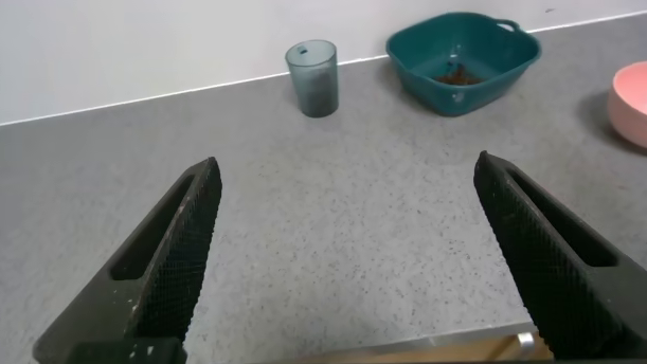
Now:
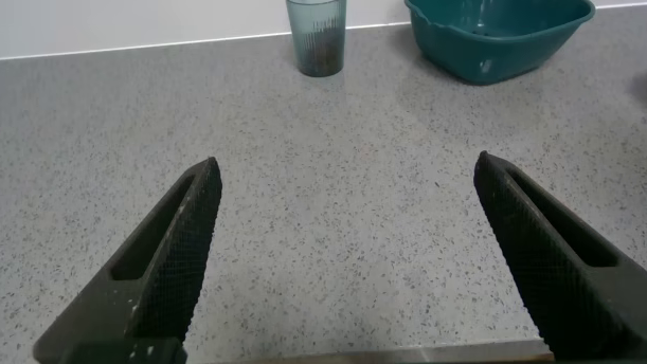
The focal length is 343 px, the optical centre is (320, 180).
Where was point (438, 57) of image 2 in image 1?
[417, 95]
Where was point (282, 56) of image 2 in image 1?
[285, 98]
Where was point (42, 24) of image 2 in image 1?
[76, 85]
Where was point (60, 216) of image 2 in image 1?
hidden
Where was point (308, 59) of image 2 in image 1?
[309, 104]
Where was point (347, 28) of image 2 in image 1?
[339, 67]
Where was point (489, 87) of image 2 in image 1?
[461, 117]
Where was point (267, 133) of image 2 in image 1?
[281, 175]
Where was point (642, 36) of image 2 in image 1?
[591, 57]
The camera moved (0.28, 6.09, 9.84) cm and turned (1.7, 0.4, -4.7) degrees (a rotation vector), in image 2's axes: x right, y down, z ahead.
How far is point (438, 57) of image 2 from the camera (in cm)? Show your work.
In image 1: (417, 95)
Lens distortion: small
With the camera's turn undone = (417, 95) rotated by (-1.7, -0.4, 4.7) degrees = (420, 114)
Parallax in y = 114 − 57 = 57 px
Pixels from centre = 114 − 180 = -66 px
Depth = (focal length × move down − pixels from centre × move ahead) / parallax = (343 × 6.09 − (-66) × 9.84) / 57 = (2088.87 − (-649.44)) / 57 = 2738.31 / 57 = 48.0 cm
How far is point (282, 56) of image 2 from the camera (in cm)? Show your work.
In image 1: (285, 98)
Lens distortion: small
With the camera's turn undone = (285, 98) rotated by (-1.7, -0.4, 4.7) degrees = (289, 106)
Parallax in y = 106 − 56 = 50 px
Pixels from centre = 106 − 180 = -74 px
Depth = (focal length × move down − pixels from centre × move ahead) / parallax = (343 × 6.09 − (-74) × 9.84) / 50 = (2088.87 − (-728.16)) / 50 = 2817.03 / 50 = 56.3 cm
